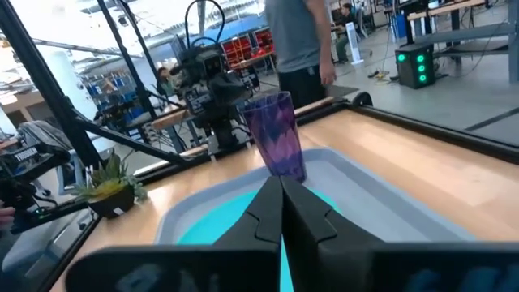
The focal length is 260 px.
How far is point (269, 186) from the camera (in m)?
0.092
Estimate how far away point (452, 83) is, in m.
2.940
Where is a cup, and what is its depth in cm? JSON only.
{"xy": [268, 112], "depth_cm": 41.2}
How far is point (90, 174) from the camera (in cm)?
63.6
